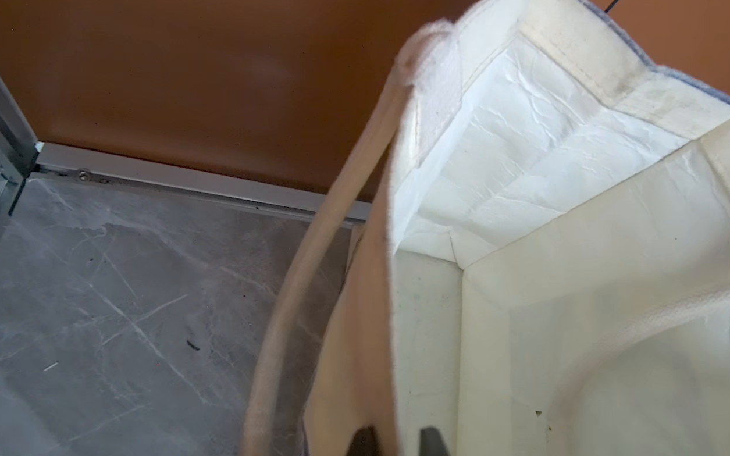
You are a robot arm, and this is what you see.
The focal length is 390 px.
Prompt: What distance is the surface at (225, 335) from the camera at? (in cm) Round it. Just the number.
Response: 34

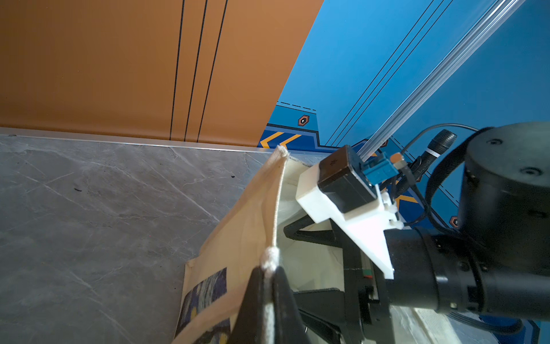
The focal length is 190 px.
Prompt: What distance is the surface at (407, 242) from the camera at? (in cm) Round it. Just the number.
Response: 17

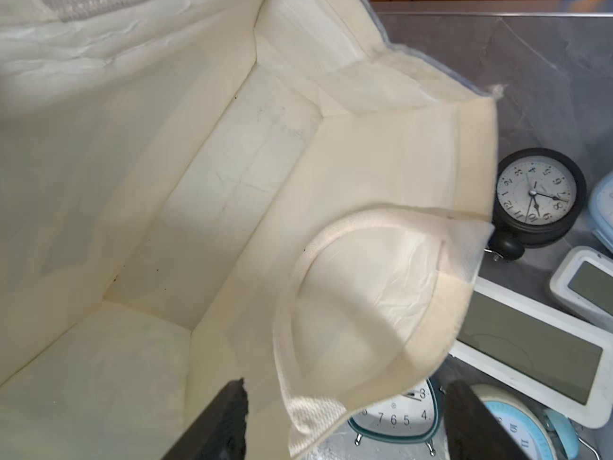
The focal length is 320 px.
Prompt: What distance is the surface at (592, 368) from the camera at? (in cm) Round it. Just the number.
Response: 23

